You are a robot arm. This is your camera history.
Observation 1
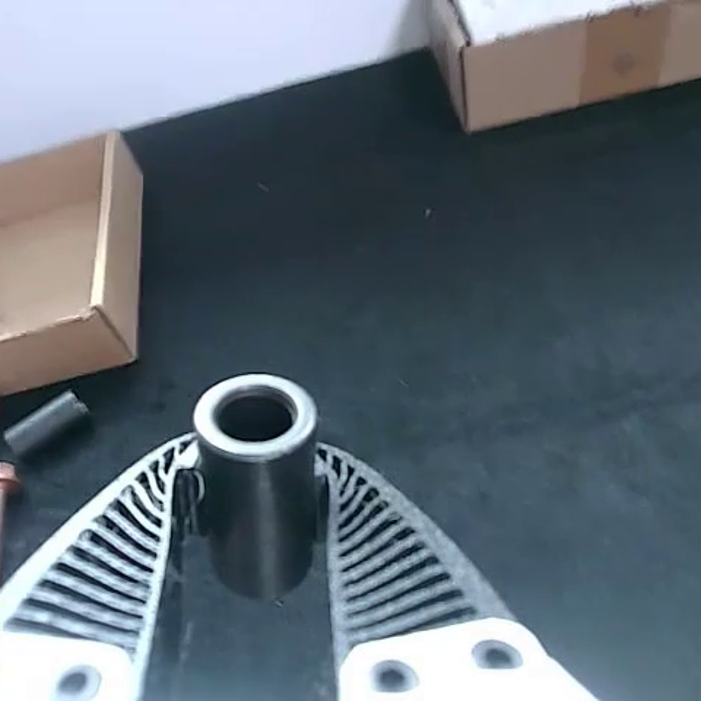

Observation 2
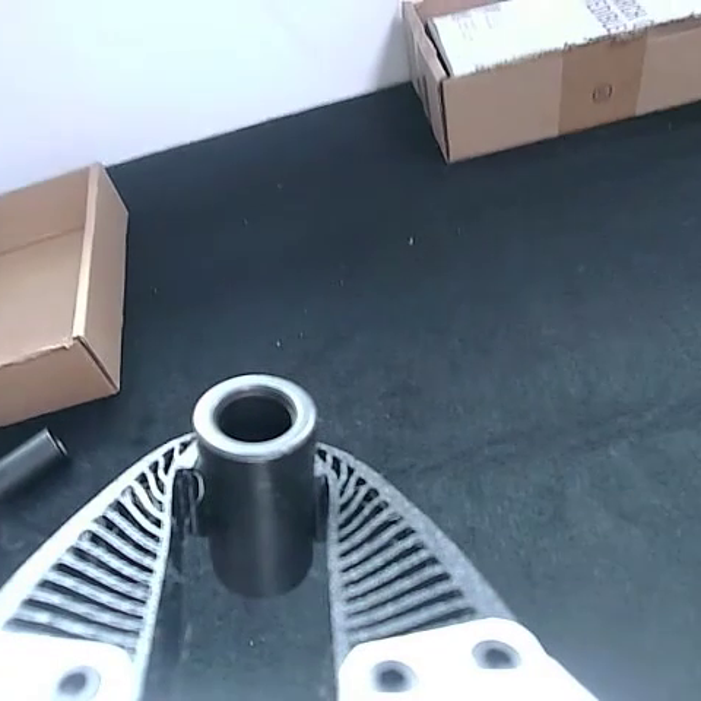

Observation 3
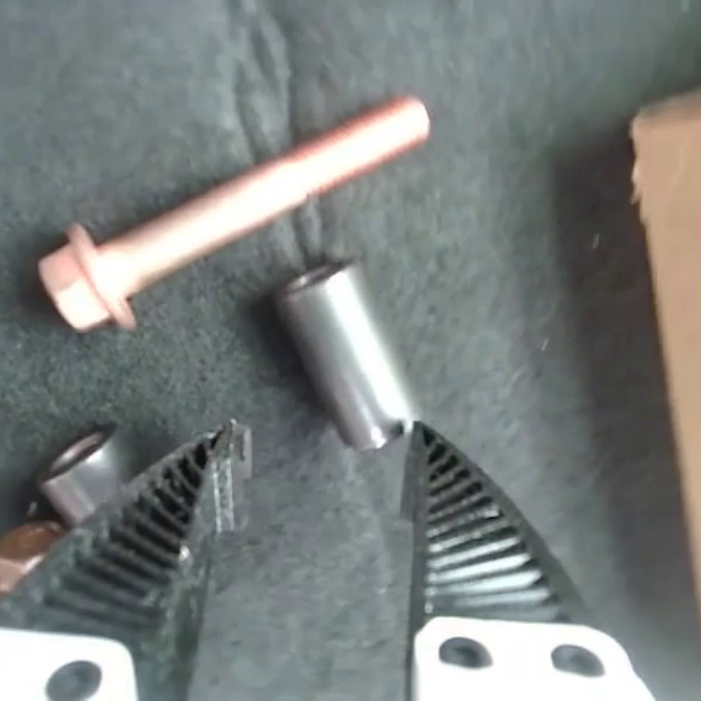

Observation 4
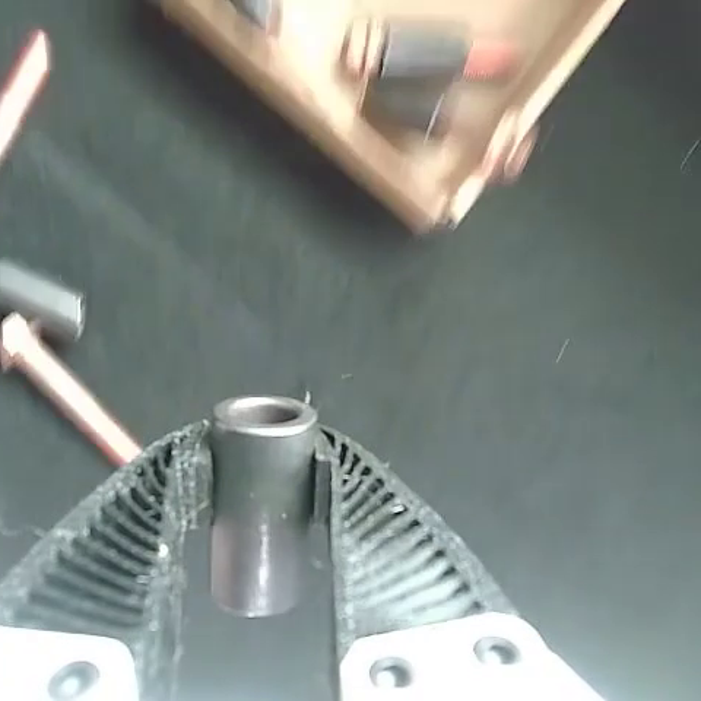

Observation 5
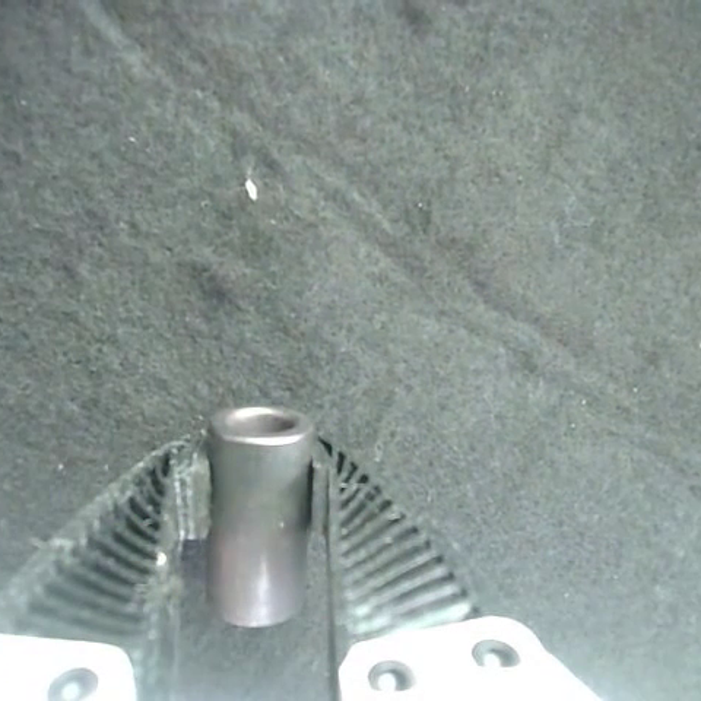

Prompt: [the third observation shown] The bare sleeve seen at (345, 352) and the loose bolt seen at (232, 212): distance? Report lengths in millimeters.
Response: About 32 millimetres.

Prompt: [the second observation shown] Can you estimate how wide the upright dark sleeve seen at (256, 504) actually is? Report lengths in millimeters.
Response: About 19 millimetres.

